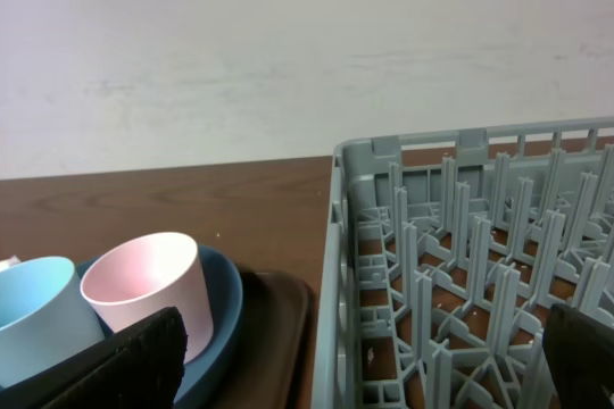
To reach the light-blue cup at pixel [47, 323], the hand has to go left.
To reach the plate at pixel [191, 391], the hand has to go left.
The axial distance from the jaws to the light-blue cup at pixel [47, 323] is 10.5 cm.
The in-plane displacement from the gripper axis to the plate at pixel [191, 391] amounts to 10.0 cm to the left and 12.4 cm down.
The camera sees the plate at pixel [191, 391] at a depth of 22.1 cm.
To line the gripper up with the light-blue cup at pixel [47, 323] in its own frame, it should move 19.6 cm to the left and 9.4 cm down.
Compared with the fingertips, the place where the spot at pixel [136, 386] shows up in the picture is lower.
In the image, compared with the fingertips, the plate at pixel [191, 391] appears lower.
